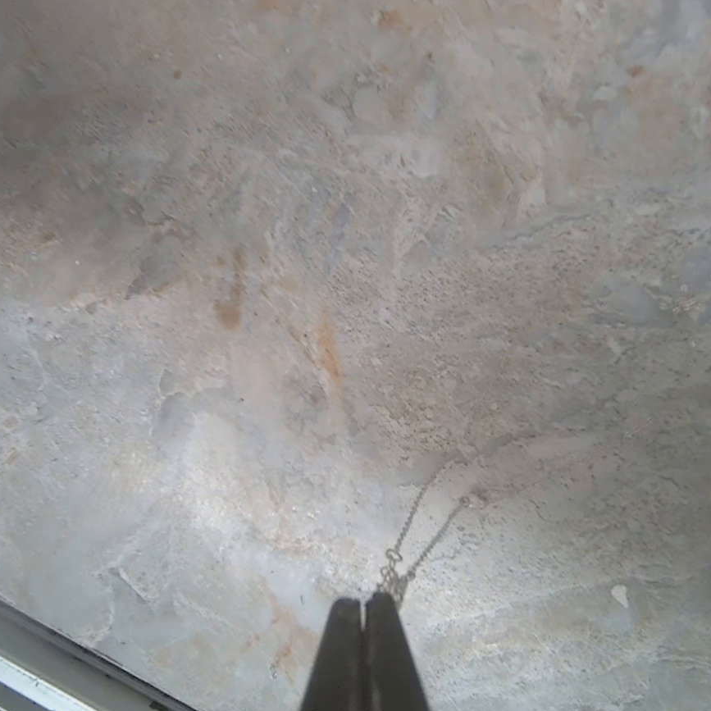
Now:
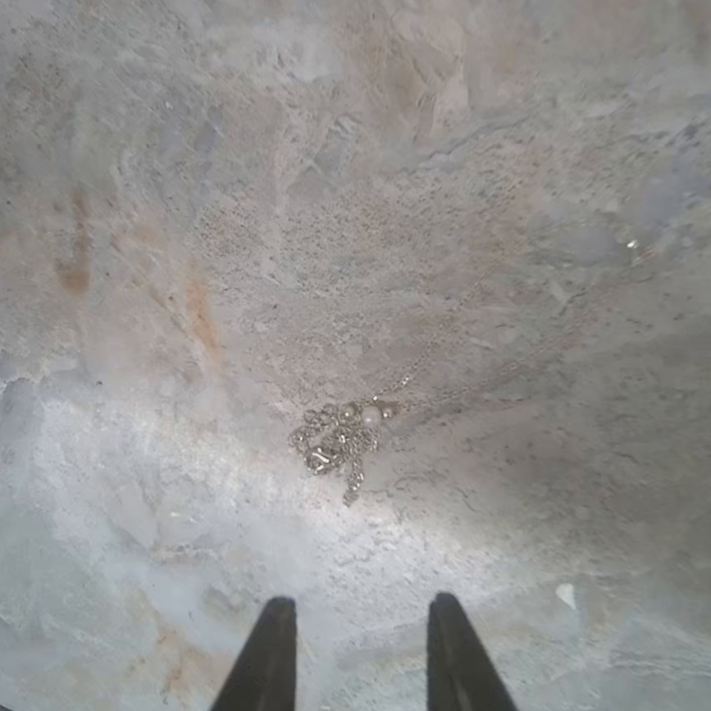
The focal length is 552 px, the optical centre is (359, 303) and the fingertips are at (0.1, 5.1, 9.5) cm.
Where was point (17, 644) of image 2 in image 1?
[151, 618]
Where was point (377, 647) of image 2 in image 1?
[459, 634]
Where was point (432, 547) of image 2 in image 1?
[508, 549]
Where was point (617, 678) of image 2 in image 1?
[663, 671]
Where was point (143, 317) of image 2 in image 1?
[281, 349]
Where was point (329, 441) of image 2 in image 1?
[426, 456]
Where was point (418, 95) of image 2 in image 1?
[507, 192]
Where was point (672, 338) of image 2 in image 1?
[705, 386]
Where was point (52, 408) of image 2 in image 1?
[200, 418]
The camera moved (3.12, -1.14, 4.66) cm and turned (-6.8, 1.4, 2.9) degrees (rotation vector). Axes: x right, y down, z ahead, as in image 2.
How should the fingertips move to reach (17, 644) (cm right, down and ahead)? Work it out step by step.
Same point in image 1: (151, 618)
Lens distortion: small
Without the rotation = (151, 618) rotated by (6.8, -1.4, -2.9) degrees = (162, 548)
Shift in x = 162 - 17 = 145 px
Pixels from centre = 162 - 359 = -197 px
Depth = (focal length * move right - pixels from centre * move ahead) / shift = (552 * 3.12 - (-197) * 4.66) / 145 = (1722.24 - (-918.02)) / 145 = 2640.26 / 145 = 18.2 cm
Right of the camera: about -11.3 cm
Down from the camera: about 10.4 cm
From the fingertips = (right, down, depth) - fingertips = (-11.3, 10.4, 18.2) - (0.1, 5.1, 9.5) = (-11.4, 5.3, 8.7) cm
Between the fingers? no
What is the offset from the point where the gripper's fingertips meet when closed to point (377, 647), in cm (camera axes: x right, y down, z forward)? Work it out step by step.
Same point in image 1: (459, 634)
Lens distortion: small
Without the rotation = (459, 634) rotated by (6.8, -1.4, -2.9) degrees = (454, 545)
Shift in y = 545 - 647 = -102 px
Pixels from centre = 545 - 303 = 242 px
Depth = (focal length * move down - pixels from centre * move ahead) / shift = (552 * (-1.14) - 242 * 4.66) / (-102) = (-629.28 - 1127.72) / (-102) = -1757 / (-102) = 17.2 cm
Right of the camera: about 0.6 cm
Down from the camera: about 9.9 cm
From the fingertips = (right, down, depth) - fingertips = (0.6, 9.9, 17.2) - (0.1, 5.1, 9.5) = (0.5, 4.8, 7.7) cm
Between the fingers? no
